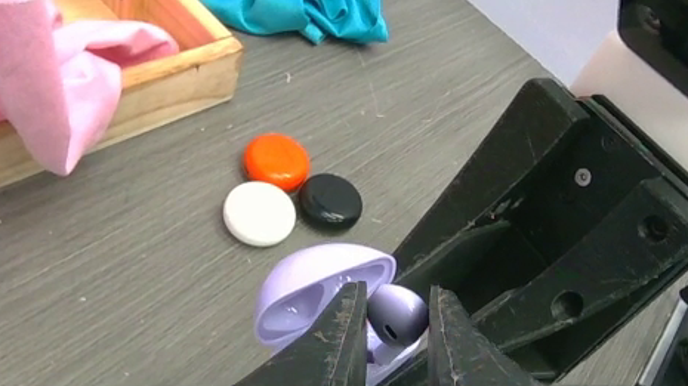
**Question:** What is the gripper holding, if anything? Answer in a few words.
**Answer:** A lilac earbud

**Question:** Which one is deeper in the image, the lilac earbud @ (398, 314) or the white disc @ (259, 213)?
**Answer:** white disc

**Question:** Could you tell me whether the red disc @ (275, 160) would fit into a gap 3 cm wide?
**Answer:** no

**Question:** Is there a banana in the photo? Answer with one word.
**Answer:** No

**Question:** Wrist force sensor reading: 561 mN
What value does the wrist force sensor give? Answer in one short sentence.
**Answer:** The wrist force sensor reads 561 mN.

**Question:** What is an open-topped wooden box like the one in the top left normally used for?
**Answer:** It is normally used for storing or carrying things.

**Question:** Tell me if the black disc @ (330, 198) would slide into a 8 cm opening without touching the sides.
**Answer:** yes

